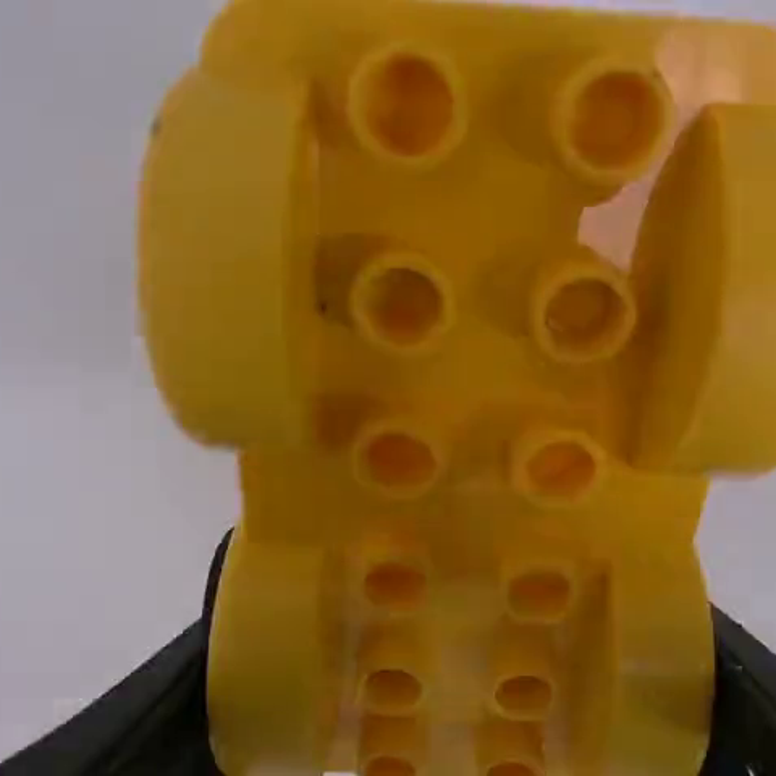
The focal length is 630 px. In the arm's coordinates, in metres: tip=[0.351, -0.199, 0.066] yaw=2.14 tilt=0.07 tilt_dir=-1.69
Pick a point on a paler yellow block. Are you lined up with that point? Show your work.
Paler yellow block: at (479, 395)
Spot straight below the gripper: (458, 623)
Error right in the picture ~ 0.003 m
Error up in the picture ~ 0.043 m
Picture right, in the arm's axes = (cos(yaw), sin(yaw)) = (cos(2.14), sin(2.14)) = (-0.539, 0.842)
Picture up, in the arm's axes = (-sin(yaw), cos(yaw)) = (-0.842, -0.539)
Move = error right * picture right + error up * picture up = 0.003 * (-0.539, 0.842) + 0.043 * (-0.842, -0.539) = (-0.038, -0.021) m
Goal = tip + move = (0.351, -0.199) + (-0.038, -0.021) = (0.313, -0.220) m
Length of the move = sqrt((-0.038)**2 + (-0.021)**2) = 0.043 m
Lined up (within 0.02 m)? 0.043 >= 0.02, so no
